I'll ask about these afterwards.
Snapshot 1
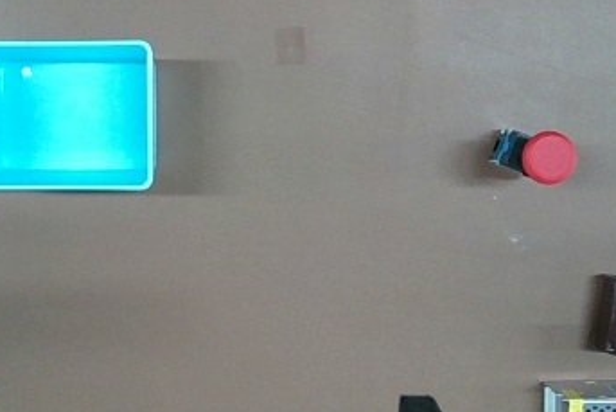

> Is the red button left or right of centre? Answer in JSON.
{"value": "right"}
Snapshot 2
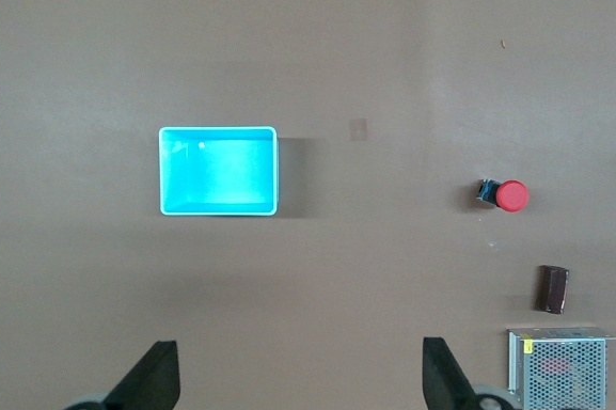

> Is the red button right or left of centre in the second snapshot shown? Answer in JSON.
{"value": "right"}
